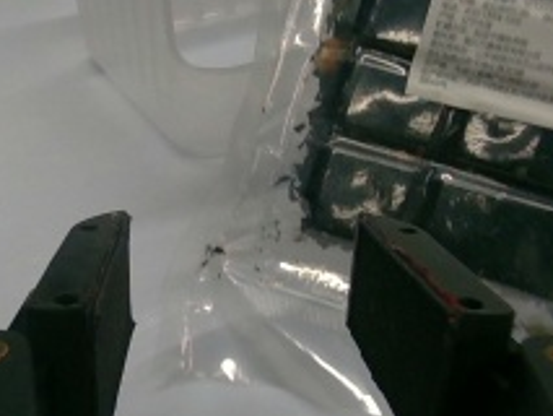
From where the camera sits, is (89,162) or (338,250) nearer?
(338,250)

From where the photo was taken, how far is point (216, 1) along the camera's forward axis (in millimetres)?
372

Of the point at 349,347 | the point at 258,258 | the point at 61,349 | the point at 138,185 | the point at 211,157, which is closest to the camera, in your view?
the point at 61,349

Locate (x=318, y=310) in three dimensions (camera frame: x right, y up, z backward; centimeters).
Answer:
(1.5, -3.9, -21.6)

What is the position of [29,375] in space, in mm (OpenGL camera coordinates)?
(-27, -19, -58)

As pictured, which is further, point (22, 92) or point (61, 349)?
point (22, 92)

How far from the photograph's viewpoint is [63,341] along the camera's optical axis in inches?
2.66

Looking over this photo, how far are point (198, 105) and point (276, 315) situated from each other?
0.098 metres

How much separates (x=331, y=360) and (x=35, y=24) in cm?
28.6

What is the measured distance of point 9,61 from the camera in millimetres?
312

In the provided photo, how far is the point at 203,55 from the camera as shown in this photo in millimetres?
345

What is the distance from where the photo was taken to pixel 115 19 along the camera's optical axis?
0.266 meters

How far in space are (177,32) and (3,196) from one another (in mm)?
176

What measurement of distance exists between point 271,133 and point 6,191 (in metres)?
0.130

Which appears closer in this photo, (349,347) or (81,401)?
(81,401)

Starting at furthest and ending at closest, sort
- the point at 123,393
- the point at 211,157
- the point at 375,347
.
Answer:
the point at 211,157
the point at 123,393
the point at 375,347

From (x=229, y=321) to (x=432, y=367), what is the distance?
13.4 cm

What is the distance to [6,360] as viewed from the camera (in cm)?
6.1

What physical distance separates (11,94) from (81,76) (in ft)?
0.135

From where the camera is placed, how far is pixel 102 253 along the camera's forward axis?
0.082 m

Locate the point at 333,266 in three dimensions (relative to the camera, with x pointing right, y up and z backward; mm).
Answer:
(22, -23, -229)

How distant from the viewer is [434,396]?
7.8 cm

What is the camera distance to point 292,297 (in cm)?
21.9
